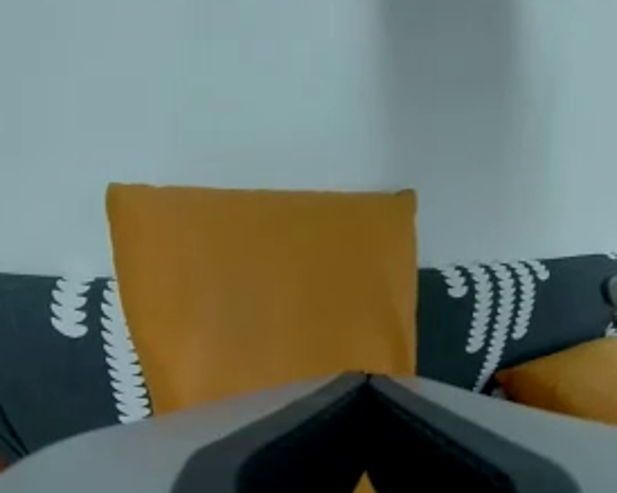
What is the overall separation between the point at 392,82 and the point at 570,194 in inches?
21.01

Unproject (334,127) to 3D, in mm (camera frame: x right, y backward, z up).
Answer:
(36, -487, 178)

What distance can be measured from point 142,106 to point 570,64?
78.5cm

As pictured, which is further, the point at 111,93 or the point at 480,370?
the point at 480,370

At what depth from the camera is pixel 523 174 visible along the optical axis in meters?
0.594

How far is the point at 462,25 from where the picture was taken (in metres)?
0.447

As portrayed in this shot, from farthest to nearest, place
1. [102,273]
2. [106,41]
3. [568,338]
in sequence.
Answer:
[568,338] → [102,273] → [106,41]

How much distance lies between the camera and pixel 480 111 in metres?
0.524

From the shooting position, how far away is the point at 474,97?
0.510 meters

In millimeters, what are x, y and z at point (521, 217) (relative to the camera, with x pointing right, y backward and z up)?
(450, -633, 57)

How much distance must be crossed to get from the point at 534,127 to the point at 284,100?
496mm

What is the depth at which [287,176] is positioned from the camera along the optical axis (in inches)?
19.93

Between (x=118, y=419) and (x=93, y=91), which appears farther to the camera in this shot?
(x=118, y=419)

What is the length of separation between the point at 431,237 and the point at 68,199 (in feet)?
1.918

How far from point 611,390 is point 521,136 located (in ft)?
1.803

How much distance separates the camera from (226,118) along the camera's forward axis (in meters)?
0.442

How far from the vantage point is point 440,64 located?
47.2 cm

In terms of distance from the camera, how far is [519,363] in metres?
0.639

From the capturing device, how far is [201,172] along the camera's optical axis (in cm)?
47.0

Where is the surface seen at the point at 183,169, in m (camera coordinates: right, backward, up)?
(-0.176, -0.461, 0.104)

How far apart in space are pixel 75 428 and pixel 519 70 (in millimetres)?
977

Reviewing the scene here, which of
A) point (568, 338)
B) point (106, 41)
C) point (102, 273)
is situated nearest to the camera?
point (106, 41)

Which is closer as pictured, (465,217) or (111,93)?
(111,93)
